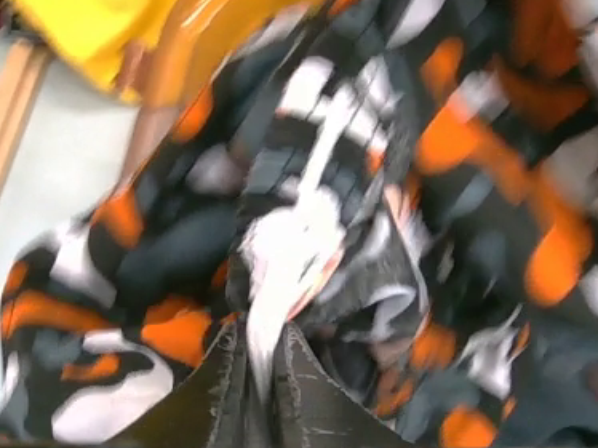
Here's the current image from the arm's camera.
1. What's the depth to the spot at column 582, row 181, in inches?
7.4 inches
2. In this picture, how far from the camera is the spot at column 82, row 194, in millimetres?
505 millimetres
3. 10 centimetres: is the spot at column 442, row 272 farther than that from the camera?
yes
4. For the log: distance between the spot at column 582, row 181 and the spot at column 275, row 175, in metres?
0.100 metres
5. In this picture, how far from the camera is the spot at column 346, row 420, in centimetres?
8.7 centimetres
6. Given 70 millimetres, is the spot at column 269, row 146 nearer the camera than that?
no
